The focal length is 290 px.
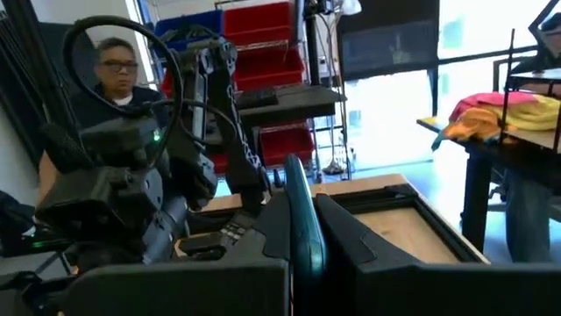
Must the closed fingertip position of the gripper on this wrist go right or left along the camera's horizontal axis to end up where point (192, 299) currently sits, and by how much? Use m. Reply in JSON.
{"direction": "left", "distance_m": 0.022}

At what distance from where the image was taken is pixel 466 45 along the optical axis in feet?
10.818

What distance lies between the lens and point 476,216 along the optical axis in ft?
4.003

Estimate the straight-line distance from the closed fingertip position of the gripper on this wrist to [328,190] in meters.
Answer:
0.685

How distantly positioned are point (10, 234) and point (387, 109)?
3597 millimetres

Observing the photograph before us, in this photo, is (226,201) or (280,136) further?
(280,136)

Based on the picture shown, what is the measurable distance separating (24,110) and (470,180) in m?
3.175

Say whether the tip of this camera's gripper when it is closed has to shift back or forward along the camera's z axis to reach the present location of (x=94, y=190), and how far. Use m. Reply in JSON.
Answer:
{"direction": "forward", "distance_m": 0.084}

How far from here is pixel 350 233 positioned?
0.073 m

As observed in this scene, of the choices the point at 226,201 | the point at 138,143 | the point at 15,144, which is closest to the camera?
the point at 138,143

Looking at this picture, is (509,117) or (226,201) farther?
(509,117)

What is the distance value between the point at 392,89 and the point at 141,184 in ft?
12.126

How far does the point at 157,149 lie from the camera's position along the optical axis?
0.265 metres

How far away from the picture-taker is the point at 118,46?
1.371 metres

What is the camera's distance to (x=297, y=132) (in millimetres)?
2766

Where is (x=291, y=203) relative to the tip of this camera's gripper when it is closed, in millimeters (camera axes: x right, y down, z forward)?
(-7, -4, -18)

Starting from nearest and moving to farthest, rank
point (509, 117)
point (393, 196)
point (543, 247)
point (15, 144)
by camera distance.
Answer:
1. point (393, 196)
2. point (509, 117)
3. point (543, 247)
4. point (15, 144)

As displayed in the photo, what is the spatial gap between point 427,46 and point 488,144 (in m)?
2.824

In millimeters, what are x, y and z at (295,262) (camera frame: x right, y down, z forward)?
(4, 27, 73)

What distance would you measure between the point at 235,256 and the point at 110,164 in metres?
0.228

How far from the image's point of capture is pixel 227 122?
1.729ft

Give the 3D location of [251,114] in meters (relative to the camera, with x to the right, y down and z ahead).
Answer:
(-0.104, -0.150, 0.975)

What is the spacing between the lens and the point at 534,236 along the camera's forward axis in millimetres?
1263

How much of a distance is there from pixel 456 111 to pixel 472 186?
33.0cm

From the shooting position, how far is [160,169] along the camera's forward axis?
0.898 ft

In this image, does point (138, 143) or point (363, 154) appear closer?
point (138, 143)

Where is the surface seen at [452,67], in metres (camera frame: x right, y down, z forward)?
(2.064, -1.094, 3.382)
